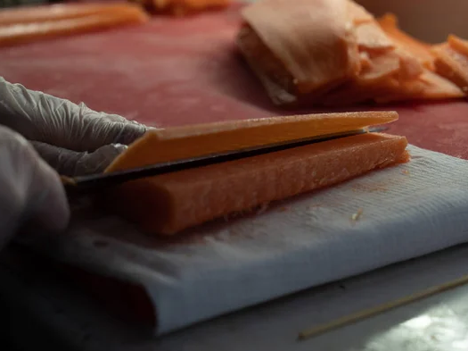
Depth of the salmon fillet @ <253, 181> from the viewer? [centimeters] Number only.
58.3
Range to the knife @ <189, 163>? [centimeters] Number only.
58.7
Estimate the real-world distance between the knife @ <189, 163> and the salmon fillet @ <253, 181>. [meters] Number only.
0.042
